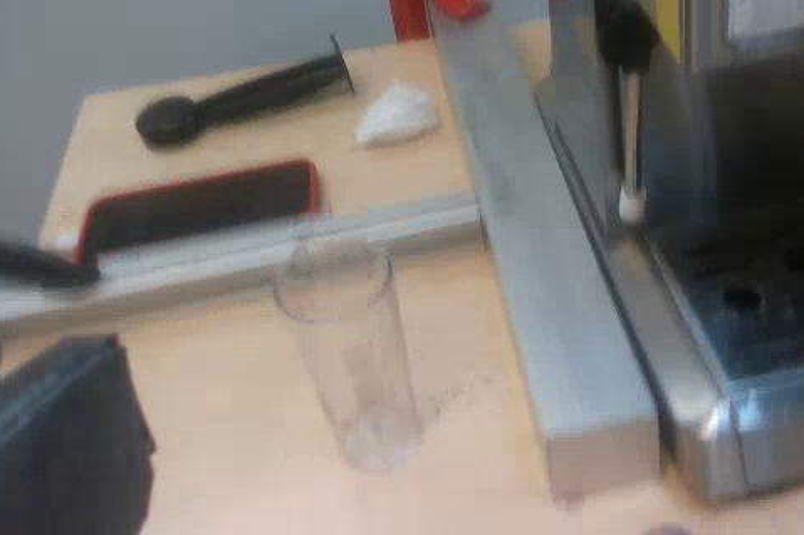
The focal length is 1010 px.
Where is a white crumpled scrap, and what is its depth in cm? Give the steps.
Pixel: (396, 114)
Endpoints: (364, 118), (431, 105)
Apparent size = √((431 − 364)² + (118 − 105)²) = 68 px
Actual size ≈ 4.9 cm
Distance from the camera = focal length × actual size / apparent size = 1010 × 4.9 / 68 = 72.8 cm
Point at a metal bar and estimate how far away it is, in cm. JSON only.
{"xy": [529, 233], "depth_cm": 55.2}
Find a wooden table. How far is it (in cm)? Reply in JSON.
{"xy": [217, 384], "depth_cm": 55.6}
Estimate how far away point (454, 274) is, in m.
0.609
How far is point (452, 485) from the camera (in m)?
0.486
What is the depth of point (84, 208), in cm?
70.0
